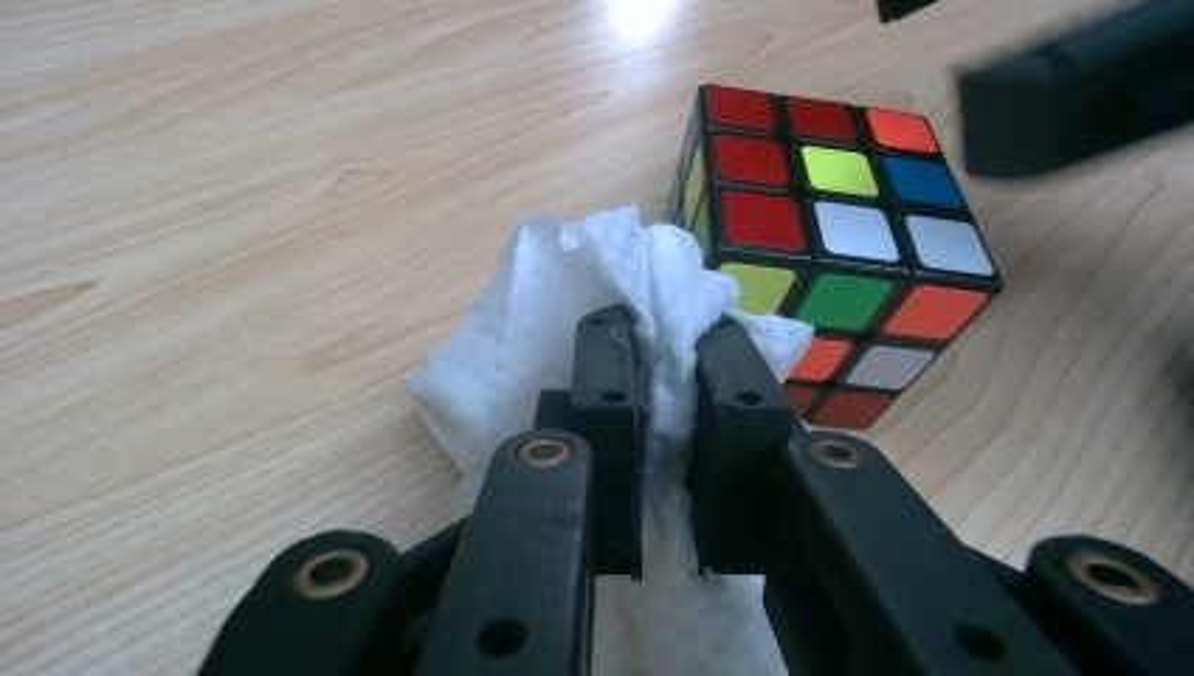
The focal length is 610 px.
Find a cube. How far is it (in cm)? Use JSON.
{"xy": [818, 204], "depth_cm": 11.9}
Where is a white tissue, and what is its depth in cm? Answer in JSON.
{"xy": [682, 623], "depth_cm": 8.4}
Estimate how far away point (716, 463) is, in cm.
7.4
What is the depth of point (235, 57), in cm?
22.5
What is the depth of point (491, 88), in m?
0.231
